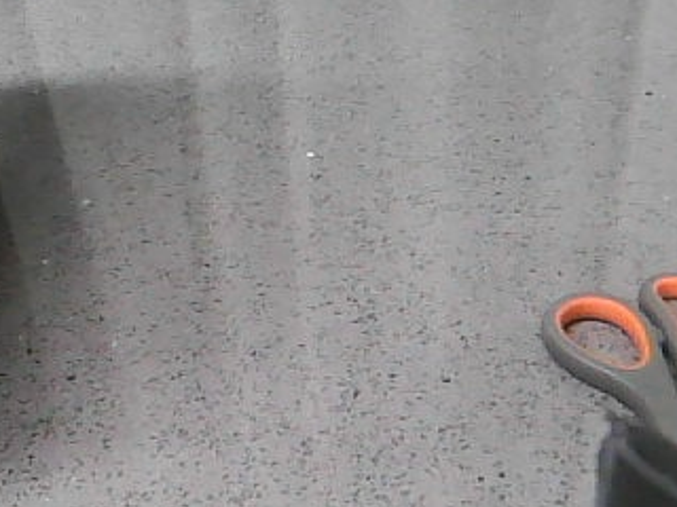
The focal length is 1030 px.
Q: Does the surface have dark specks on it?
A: Yes, the surface is covered in small dark specks.
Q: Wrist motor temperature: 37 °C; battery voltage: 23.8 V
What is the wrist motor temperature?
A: The wrist motor temperature is 37 °C.
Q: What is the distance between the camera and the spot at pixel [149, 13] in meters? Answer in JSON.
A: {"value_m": 0.699}
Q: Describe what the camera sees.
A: The view is mostly a grey speckled surface with soft streaks of light and a shadow on the left. At the right edge are the grey and orange handles of a pair of scissors, partly cut off by the frame. A dark object sits just below them in the bottom right corner.
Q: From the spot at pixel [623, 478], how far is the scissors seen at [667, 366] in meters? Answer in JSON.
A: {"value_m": 0.296}
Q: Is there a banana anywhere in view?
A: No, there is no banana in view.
